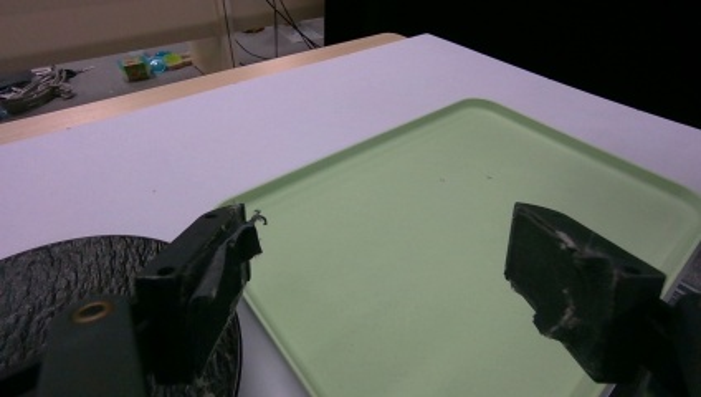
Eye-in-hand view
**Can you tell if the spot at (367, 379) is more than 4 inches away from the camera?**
Yes

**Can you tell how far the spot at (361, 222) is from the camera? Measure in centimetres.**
Roughly 30.1 centimetres

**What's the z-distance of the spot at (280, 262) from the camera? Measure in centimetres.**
Roughly 26.7 centimetres

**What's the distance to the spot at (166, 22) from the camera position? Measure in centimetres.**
Roughly 135.3 centimetres

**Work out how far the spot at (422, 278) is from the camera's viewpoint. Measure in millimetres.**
Roughly 262 millimetres

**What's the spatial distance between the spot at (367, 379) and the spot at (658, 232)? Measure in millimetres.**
Roughly 287 millimetres

